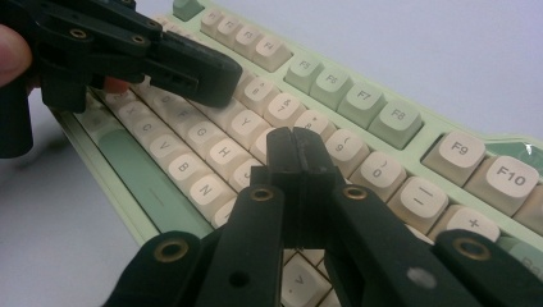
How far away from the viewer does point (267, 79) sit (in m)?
0.152

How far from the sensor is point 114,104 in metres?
0.167

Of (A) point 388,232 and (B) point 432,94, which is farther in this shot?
(B) point 432,94

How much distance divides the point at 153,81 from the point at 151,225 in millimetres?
67

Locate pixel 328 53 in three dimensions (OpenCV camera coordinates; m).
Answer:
(0.044, -0.077, 0.211)

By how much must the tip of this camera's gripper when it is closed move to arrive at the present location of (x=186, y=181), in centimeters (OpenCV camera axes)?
(-4.9, 0.4, 1.9)

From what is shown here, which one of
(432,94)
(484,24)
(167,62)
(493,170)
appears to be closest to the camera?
(493,170)

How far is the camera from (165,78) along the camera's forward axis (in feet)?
0.415

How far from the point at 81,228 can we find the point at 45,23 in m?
0.109

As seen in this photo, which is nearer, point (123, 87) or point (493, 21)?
point (123, 87)

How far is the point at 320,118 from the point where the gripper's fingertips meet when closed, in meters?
0.035

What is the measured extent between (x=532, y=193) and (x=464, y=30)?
156mm

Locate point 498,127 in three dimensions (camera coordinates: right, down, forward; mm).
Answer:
(130, -15, 157)

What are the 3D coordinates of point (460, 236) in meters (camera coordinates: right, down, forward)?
(0.041, 0.018, 0.060)

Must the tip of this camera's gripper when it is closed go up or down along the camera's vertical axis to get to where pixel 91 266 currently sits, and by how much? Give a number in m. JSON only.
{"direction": "down", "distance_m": 0.051}

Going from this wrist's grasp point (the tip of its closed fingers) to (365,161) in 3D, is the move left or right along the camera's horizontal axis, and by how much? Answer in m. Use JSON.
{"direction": "right", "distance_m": 0.031}

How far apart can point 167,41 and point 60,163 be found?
0.412 feet

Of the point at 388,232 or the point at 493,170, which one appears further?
the point at 493,170

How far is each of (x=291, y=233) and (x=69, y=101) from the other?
0.125 meters

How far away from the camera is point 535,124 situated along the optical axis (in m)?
0.155

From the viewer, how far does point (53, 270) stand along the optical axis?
146 millimetres

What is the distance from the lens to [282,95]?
0.472 ft

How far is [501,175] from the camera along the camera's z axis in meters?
0.103

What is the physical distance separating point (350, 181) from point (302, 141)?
42 millimetres

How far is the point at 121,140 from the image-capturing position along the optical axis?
154 millimetres

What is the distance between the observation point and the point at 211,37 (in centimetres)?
19.1

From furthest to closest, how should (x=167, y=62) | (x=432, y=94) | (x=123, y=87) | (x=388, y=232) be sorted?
(x=432, y=94), (x=123, y=87), (x=167, y=62), (x=388, y=232)
